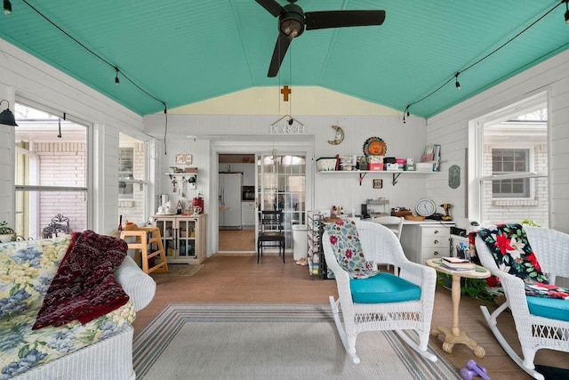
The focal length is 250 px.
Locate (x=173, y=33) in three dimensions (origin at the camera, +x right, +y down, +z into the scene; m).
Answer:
(-1.11, -1.57, 2.50)

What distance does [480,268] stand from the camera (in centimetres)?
206

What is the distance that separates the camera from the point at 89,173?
10.3 ft

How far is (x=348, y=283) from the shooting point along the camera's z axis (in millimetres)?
1836

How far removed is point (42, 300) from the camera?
173 centimetres

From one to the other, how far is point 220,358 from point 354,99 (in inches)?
163

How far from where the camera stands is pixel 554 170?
2.37 metres

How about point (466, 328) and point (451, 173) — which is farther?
point (451, 173)

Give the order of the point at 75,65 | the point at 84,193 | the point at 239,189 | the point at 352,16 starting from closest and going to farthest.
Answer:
the point at 352,16, the point at 75,65, the point at 84,193, the point at 239,189

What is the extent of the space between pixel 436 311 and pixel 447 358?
76 cm

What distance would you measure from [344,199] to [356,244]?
198 cm

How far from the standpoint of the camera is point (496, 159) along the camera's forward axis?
3166 millimetres

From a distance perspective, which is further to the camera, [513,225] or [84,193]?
[84,193]

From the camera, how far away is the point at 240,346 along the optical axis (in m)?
1.98

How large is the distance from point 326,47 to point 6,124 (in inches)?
124

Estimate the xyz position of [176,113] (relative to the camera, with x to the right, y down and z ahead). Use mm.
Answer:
(-1877, -1329, 4332)

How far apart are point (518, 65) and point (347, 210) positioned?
2784 mm

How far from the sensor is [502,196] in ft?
10.3

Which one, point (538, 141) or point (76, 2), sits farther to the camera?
point (538, 141)

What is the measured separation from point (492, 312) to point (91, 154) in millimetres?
4770

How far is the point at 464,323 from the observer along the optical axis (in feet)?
7.64

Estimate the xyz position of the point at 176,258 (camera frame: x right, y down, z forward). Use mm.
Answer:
(-1800, 1140, 4152)

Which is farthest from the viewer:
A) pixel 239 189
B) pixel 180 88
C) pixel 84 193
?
pixel 239 189
